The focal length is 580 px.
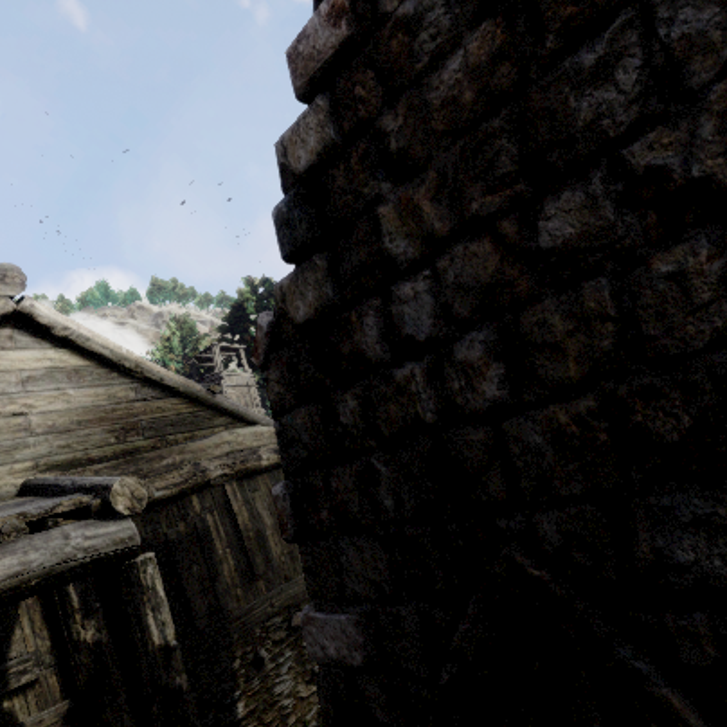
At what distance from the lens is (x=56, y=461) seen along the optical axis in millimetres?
8752

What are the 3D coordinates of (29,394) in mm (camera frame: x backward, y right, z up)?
(-8677, -4497, -454)

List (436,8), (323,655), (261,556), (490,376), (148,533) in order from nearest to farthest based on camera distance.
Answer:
(490,376) → (436,8) → (323,655) → (148,533) → (261,556)

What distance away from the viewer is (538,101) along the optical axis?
2268 millimetres

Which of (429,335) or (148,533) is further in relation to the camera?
(148,533)

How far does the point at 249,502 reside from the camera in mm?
10480

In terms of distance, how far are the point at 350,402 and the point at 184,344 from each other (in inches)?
2146

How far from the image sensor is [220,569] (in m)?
9.68

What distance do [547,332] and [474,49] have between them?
4.25 ft

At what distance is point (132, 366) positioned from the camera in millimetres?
9641

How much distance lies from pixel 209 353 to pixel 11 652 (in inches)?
1524

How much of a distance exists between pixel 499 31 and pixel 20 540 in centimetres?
631

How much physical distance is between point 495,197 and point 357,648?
2.66 meters

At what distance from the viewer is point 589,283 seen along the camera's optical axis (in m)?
2.11

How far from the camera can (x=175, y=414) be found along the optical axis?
1014 centimetres

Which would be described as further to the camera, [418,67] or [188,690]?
[188,690]

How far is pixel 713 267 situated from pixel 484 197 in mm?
1055

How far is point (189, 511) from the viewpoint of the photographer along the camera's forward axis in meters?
9.69

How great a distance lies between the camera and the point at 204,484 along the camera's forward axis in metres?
9.92

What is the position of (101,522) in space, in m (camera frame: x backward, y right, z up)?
(-6.70, -2.79, -1.75)

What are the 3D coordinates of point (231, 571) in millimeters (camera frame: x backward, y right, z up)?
(-9805, -2112, -3445)

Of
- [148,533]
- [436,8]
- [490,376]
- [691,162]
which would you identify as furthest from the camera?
[148,533]

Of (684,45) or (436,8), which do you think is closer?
(684,45)
